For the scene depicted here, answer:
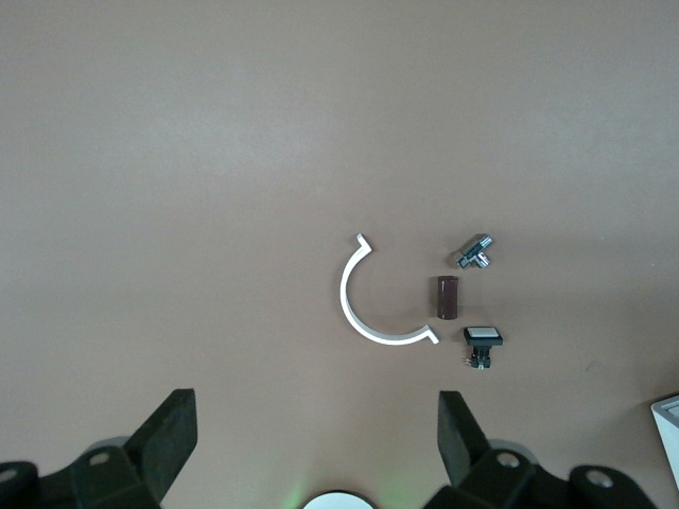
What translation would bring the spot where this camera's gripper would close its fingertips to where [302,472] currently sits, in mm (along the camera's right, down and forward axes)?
(-58, 301, 531)

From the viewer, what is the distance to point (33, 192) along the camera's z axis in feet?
2.07

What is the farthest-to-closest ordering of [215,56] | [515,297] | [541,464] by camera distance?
[541,464], [515,297], [215,56]

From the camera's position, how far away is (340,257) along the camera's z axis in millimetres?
623

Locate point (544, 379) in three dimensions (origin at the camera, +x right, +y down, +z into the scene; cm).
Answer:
(31.7, 18.8, 64.1)

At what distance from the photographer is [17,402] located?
700mm

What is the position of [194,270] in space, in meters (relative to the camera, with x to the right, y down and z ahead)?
(-0.231, 0.019, 0.640)

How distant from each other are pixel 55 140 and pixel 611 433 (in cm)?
97.6

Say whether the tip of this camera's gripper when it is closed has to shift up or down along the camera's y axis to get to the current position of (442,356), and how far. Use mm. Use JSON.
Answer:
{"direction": "down", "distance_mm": 91}

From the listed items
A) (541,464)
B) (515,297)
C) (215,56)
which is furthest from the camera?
(541,464)

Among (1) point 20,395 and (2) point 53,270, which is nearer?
(2) point 53,270

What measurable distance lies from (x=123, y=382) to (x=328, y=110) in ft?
1.81

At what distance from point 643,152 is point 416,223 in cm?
33.0

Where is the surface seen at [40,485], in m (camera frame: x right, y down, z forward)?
(-0.075, 0.056, 0.102)

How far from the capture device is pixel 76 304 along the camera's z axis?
0.66 meters

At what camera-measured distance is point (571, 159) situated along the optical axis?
1.897ft

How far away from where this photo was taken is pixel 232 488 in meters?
0.71

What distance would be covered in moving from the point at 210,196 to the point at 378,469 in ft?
1.71

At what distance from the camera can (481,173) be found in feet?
1.93

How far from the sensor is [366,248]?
0.60 m

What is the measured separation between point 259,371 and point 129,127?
1.385 feet

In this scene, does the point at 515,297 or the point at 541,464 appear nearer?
the point at 515,297

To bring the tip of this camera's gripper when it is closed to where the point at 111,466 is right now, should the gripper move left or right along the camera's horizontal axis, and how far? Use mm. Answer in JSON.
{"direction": "left", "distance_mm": 48}

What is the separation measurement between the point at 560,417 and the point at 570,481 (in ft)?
2.15

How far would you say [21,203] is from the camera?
0.64m

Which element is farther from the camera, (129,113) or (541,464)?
(541,464)

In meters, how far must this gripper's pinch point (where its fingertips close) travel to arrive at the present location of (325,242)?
0.46
